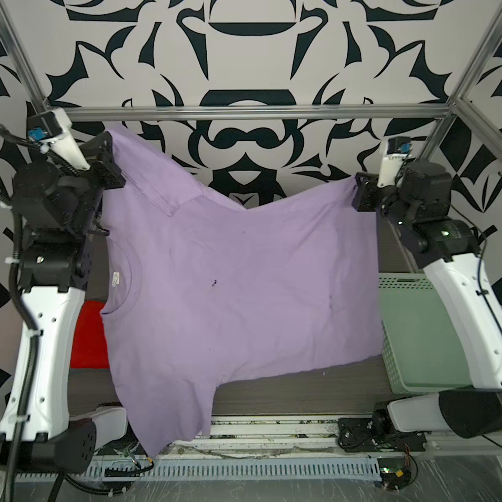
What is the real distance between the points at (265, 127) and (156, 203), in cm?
55.1
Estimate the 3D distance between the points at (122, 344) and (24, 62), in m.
0.78
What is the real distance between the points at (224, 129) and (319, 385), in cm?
80.4
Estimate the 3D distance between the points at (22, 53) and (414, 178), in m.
0.98
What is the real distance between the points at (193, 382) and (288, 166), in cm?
79.2
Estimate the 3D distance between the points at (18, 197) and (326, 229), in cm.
59.5
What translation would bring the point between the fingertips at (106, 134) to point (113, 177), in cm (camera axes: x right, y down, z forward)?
3.5, 8.8, -5.9
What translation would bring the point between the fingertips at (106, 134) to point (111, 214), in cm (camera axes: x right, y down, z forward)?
-0.8, 13.9, 4.3
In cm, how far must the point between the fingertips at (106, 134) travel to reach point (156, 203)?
15.1
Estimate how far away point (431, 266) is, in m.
0.48
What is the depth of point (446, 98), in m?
0.94
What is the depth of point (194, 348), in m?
0.66
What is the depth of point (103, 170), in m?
0.50
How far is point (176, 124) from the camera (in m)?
1.00
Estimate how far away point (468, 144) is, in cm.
88.4
